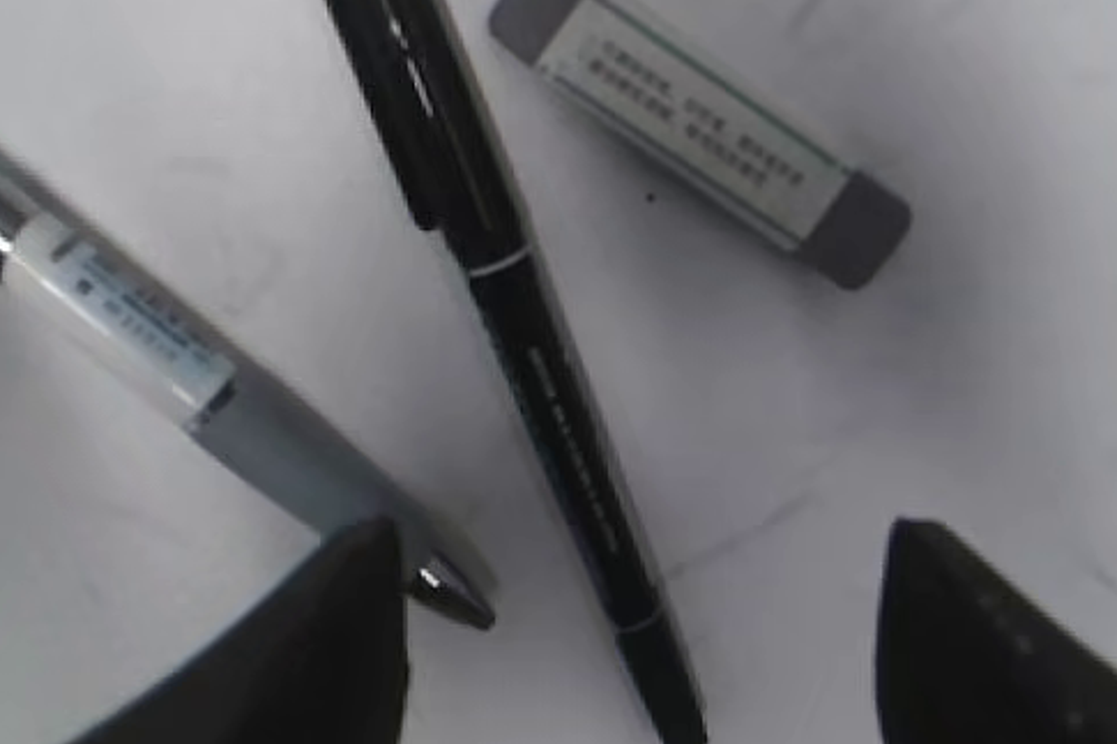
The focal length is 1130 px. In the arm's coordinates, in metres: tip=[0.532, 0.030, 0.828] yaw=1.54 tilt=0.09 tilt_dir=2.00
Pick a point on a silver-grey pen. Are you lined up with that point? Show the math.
Silver-grey pen: pixel (155, 365)
Where the gripper would land: (602, 385)
Gap right in the picture ≈ -0.064 m
Gap up in the picture ≈ 0.007 m
Picture right, in the arm's axes = (cos(yaw), sin(yaw)) = (cos(1.54), sin(1.54)) = (0.031, 1.000)
Picture up, in the arm's axes = (-sin(yaw), cos(yaw)) = (-1.000, 0.031)
Move = gap right × picture right + gap up × picture up = -0.064 × (0.031, 1.000) + 0.007 × (-1.000, 0.031) = (-0.009, -0.064) m
New position = tip + move = (0.532, 0.030) + (-0.009, -0.064) = (0.523, -0.034) m
Length of the move = √((-0.009)² + (-0.064)²) = 0.065 m
Lined up (within 0.02 m)? 0.065 ≥ 0.02, so no
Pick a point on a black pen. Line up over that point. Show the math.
Black pen: pixel (510, 307)
Where the gripper would land: (602, 385)
Gap right in the picture ≈ -0.013 m
Gap up in the picture ≈ 0.016 m
Picture right, in the arm's axes = (cos(yaw), sin(yaw)) = (cos(1.54), sin(1.54)) = (0.031, 1.000)
Picture up, in the arm's axes = (-sin(yaw), cos(yaw)) = (-1.000, 0.031)
Move = gap right × picture right + gap up × picture up = -0.013 × (0.031, 1.000) + 0.016 × (-1.000, 0.031) = (-0.016, -0.013) m
New position = tip + move = (0.532, 0.030) + (-0.016, -0.013) = (0.516, 0.017) m
Length of the move = √((-0.016)² + (-0.013)²) = 0.021 m
Lined up to begin with (within 0.02 m)? 0.021 ≥ 0.02, so no
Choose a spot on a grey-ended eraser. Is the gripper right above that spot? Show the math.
Grey-ended eraser: pixel (696, 118)
Where the gripper would land: (602, 385)
Gap right in the picture ≈ 0.013 m
Gap up in the picture ≈ 0.042 m
Picture right, in the arm's axes = (cos(yaw), sin(yaw)) = (cos(1.54), sin(1.54)) = (0.031, 1.000)
Picture up, in the arm's axes = (-sin(yaw), cos(yaw)) = (-1.000, 0.031)
Move = gap right × picture right + gap up × picture up = 0.013 × (0.031, 1.000) + 0.042 × (-1.000, 0.031) = (-0.042, 0.014) m
New position = tip + move = (0.532, 0.030) + (-0.042, 0.014) = (0.490, 0.044) m
Length of the move = √((-0.042)² + 0.014²) = 0.044 m
Lined up (within 0.02 m)? 0.044 ≥ 0.02, so no
